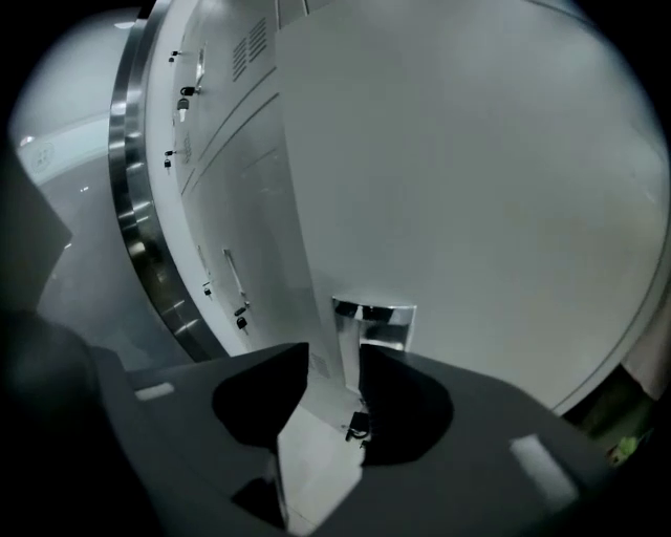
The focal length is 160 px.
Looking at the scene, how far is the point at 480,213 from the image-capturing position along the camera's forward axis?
60mm

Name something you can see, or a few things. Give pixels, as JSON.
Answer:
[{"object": "door panel", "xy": [472, 190]}, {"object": "small key", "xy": [356, 426]}]
